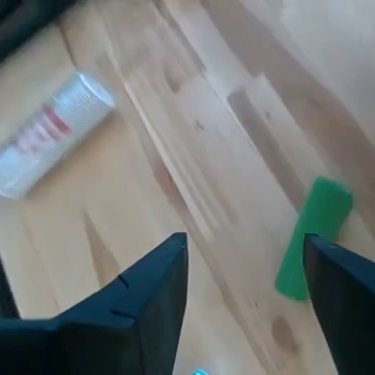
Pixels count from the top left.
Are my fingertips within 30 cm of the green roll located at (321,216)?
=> yes
